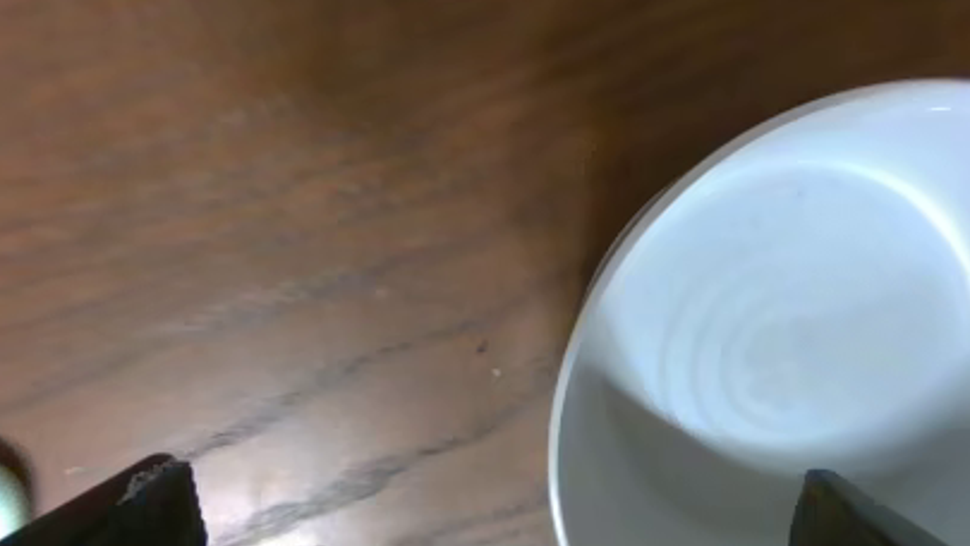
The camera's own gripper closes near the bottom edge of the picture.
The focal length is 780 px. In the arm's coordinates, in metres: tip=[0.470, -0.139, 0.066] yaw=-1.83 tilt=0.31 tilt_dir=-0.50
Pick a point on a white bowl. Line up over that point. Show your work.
White bowl: at (918, 302)
Spot straight below the gripper: (458, 355)
Gap right in the picture ≈ 0.103 m
Gap up in the picture ≈ 0.012 m
Picture right, in the arm's axes = (cos(yaw), sin(yaw)) = (cos(-1.83), sin(-1.83)) = (-0.256, -0.967)
Picture up, in the arm's axes = (-sin(yaw), cos(yaw)) = (0.967, -0.256)
Move = gap right × picture right + gap up × picture up = 0.103 × (-0.256, -0.967) + 0.012 × (0.967, -0.256) = (-0.015, -0.103) m
New position = tip + move = (0.470, -0.139) + (-0.015, -0.103) = (0.455, -0.242) m
Length of the move = √((-0.015)² + (-0.103)²) = 0.104 m
Lined up before the move (within 0.02 m)? 0.104 ≥ 0.02, so no
